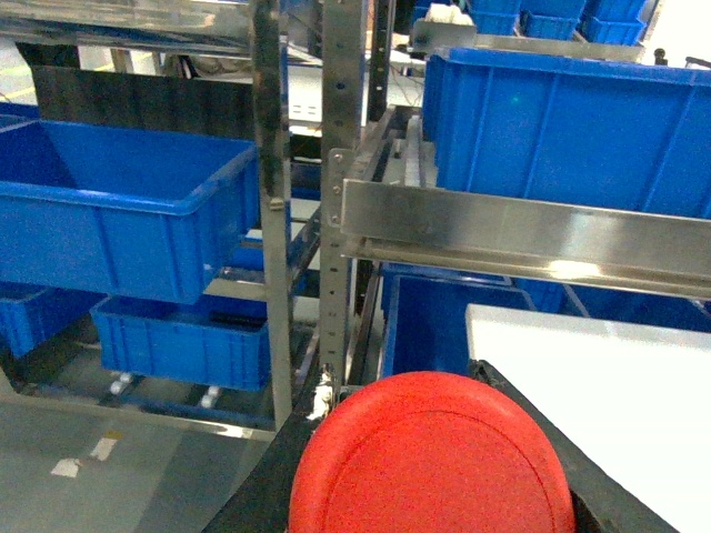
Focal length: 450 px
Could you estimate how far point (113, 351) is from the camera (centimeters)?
105.1 cm
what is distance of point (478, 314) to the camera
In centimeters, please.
61.7 cm
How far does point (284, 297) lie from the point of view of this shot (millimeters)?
742 mm
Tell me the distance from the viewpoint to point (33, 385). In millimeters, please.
1046 mm
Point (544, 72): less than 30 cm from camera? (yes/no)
no
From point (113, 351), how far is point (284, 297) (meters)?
0.570 m
